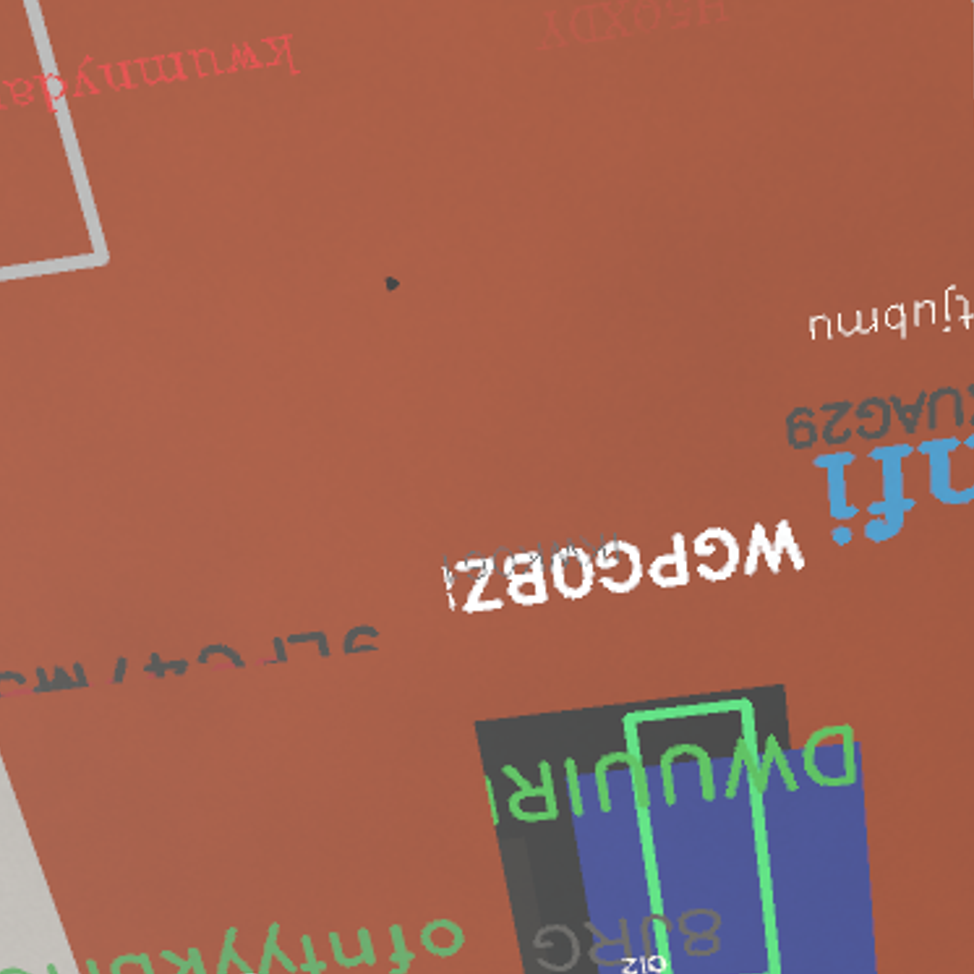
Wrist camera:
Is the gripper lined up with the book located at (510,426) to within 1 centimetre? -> No.
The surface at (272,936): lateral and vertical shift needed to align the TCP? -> Left 2.8 centimetres and down 4.0 centimetres.
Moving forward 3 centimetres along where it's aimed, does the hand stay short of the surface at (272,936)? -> No.
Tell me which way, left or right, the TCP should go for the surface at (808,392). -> Right.
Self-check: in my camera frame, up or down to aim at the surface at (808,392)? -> Up.
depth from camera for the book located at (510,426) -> 13.7 centimetres.
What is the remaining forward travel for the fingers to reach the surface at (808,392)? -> 2.1 centimetres.
